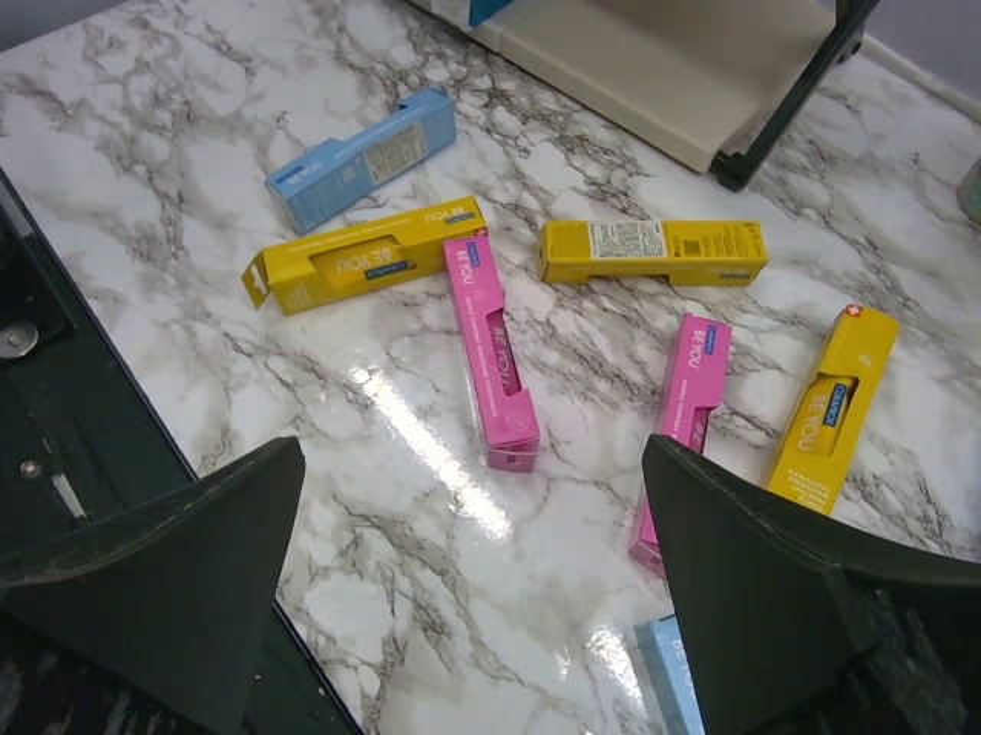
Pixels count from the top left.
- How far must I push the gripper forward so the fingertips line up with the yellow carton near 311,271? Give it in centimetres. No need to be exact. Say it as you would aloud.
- twenty-four centimetres
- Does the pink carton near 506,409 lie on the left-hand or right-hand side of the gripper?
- right
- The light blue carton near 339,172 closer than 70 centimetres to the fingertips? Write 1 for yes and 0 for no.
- 1
